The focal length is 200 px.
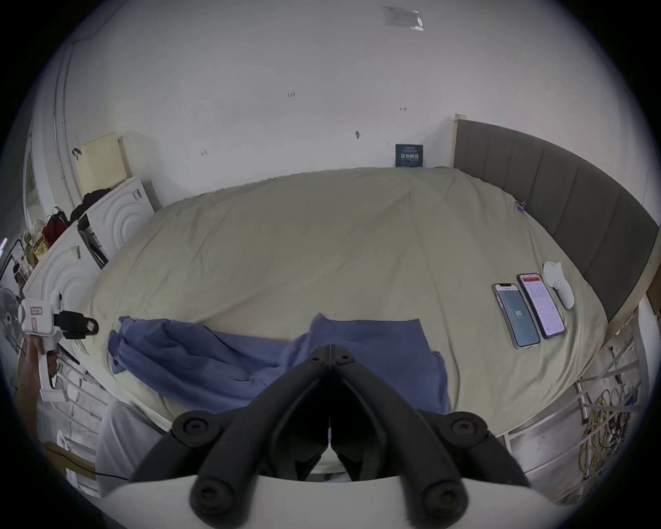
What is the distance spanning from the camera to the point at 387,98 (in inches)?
31.24

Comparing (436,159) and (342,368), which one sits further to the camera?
(436,159)

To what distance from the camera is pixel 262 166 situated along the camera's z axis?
1.07 metres

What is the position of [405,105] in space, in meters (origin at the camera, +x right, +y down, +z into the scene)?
(0.421, -0.896, 0.810)

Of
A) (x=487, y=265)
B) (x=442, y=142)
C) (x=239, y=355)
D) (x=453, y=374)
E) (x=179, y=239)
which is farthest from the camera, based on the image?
(x=442, y=142)

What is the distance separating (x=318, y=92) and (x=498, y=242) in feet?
3.57

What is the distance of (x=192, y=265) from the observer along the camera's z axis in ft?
1.50

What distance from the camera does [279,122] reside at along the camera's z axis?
0.90m

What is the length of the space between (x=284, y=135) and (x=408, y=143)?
0.73 metres

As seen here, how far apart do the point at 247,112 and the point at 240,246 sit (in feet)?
3.08

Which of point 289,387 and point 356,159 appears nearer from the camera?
point 289,387

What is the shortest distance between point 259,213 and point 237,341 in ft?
1.59

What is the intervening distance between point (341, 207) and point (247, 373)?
1.669 ft

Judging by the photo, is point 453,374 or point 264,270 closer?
point 453,374

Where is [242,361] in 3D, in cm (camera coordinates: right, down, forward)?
(-13.0, 14.3, 24.9)

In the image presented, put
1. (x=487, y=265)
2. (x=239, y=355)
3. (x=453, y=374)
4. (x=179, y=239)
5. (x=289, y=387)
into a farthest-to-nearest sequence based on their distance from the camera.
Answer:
(x=179, y=239) > (x=487, y=265) > (x=239, y=355) > (x=453, y=374) > (x=289, y=387)

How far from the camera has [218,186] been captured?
1.14 meters

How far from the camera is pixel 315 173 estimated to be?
0.97 meters

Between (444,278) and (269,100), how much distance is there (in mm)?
1199

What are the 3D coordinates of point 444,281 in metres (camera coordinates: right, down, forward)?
(0.218, 0.033, 0.334)

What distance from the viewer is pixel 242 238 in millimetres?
522

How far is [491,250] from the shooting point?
0.37m

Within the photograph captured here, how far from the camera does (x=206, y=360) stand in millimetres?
227
